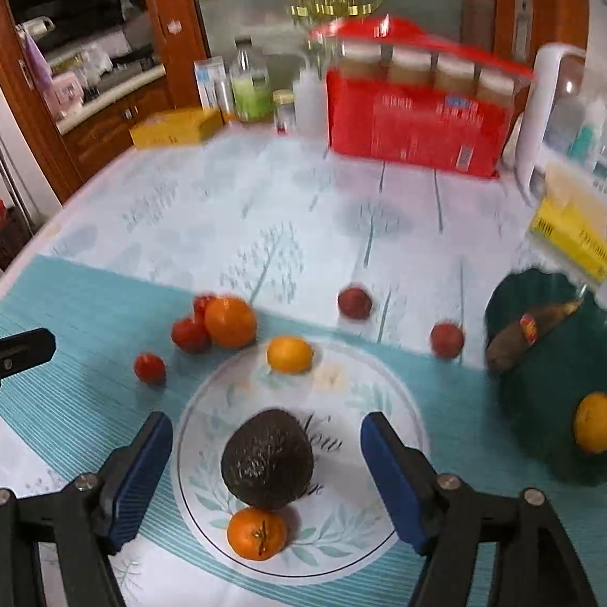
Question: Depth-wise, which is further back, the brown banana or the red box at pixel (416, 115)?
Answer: The red box

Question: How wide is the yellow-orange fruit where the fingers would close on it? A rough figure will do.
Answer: 4 cm

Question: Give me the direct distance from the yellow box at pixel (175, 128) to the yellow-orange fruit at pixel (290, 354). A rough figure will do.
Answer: 53 cm

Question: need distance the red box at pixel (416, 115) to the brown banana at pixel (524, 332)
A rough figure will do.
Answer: 33 cm

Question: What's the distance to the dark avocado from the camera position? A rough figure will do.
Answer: 18 cm

